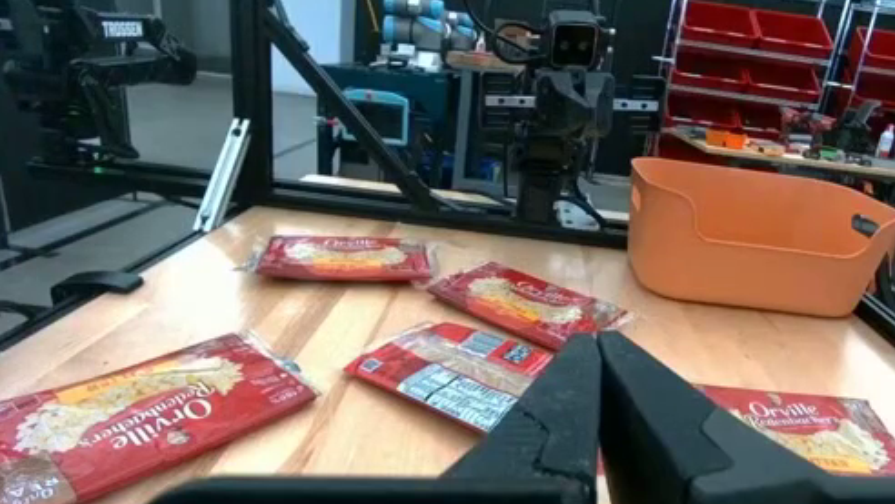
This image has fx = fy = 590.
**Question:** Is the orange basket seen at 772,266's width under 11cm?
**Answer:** no

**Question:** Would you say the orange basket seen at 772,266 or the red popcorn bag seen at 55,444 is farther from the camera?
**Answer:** orange basket

